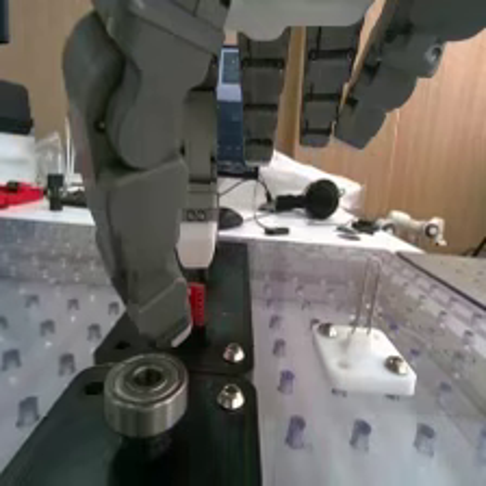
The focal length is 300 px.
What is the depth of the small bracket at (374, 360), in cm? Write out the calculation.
Physical span ≈ 3.8 cm
Endpoints: (319, 356), (406, 363)
Span in the image = √((406 - 319)² + (363 - 356)²) = 87 px
Depth = focal length × physical span / span in the image = 300 × 3.8 / 87 = 13.1 cm
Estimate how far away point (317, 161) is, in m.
2.535
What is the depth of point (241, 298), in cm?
18.5
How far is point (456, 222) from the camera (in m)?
2.713
